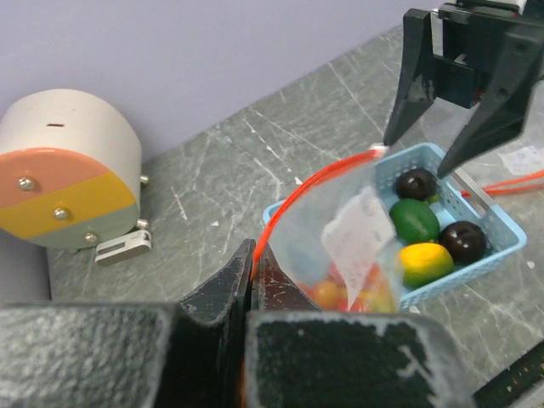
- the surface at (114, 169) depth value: 52.6 centimeters
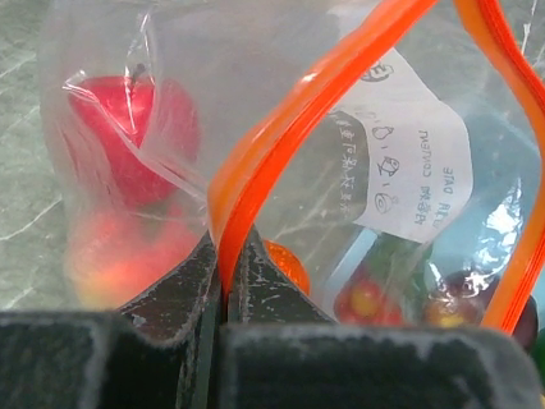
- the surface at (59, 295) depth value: 34.2 centimeters
